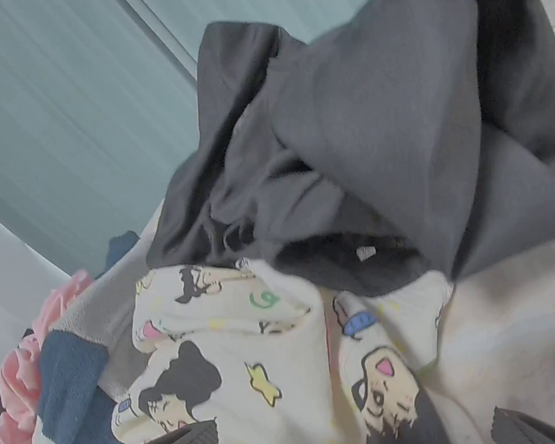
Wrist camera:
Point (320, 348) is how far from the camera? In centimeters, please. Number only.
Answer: 9.9
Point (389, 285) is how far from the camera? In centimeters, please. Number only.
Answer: 14.3
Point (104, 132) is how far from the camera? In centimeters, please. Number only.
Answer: 133.5
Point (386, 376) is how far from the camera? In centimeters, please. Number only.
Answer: 8.8
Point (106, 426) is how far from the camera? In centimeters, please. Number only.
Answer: 20.6
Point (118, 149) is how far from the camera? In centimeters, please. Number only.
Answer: 138.8
